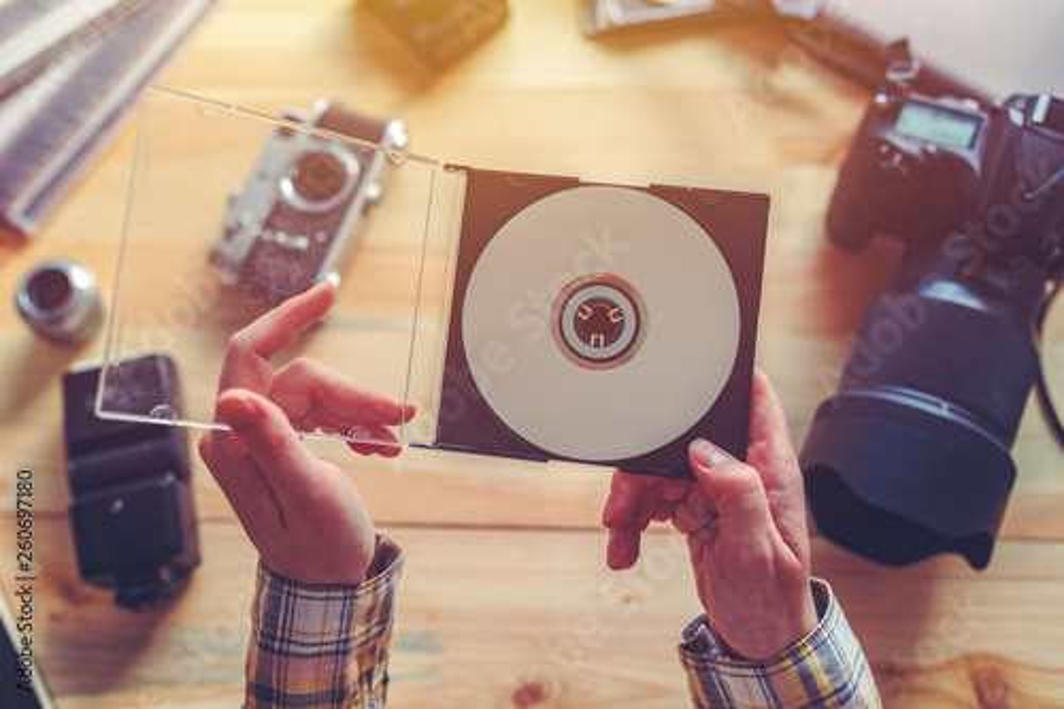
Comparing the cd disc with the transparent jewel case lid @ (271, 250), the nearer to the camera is the cd disc.
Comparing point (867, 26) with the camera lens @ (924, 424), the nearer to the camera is the camera lens @ (924, 424).
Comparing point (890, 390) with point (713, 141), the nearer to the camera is point (890, 390).
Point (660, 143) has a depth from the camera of 21.8 inches.
